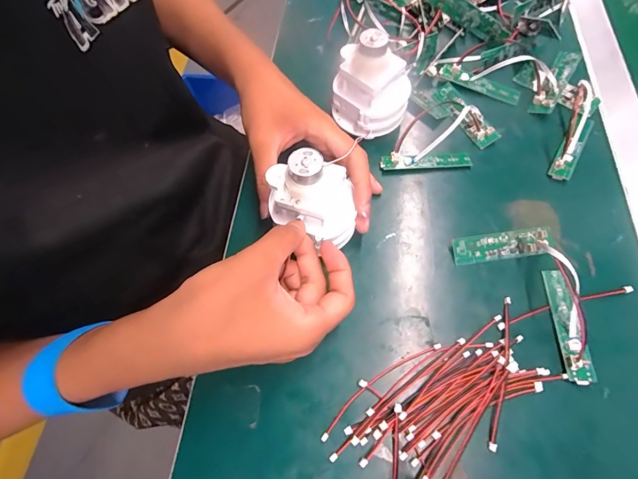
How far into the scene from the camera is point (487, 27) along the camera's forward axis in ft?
1.281

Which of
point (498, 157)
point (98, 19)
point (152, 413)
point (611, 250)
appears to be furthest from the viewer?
point (152, 413)

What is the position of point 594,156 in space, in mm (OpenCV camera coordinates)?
(260, -78, 334)

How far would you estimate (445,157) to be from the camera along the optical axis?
1.115ft

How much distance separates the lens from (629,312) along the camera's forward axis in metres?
0.269

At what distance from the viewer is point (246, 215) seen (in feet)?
1.078

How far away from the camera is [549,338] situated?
0.262m

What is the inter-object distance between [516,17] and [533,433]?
0.413 meters

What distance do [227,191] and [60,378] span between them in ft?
0.672

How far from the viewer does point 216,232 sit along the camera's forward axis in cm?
33.8

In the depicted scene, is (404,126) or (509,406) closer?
(509,406)

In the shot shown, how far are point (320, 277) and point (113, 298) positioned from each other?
0.564 ft

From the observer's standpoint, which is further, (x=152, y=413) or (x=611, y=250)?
(x=152, y=413)

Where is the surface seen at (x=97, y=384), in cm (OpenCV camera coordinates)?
(-11.5, 7.5, 18.5)

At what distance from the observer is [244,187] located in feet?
1.116

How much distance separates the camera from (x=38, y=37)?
202 millimetres

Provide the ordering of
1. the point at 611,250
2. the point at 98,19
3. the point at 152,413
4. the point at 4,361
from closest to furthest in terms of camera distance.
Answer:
the point at 4,361, the point at 98,19, the point at 611,250, the point at 152,413

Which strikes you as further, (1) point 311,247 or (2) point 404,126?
(2) point 404,126

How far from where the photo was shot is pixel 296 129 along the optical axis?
0.287 meters

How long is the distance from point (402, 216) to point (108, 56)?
9.92 inches

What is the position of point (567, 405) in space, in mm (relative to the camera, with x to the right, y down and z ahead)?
(172, 114, 244)

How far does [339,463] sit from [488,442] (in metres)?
0.101

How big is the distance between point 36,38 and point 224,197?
17.4cm
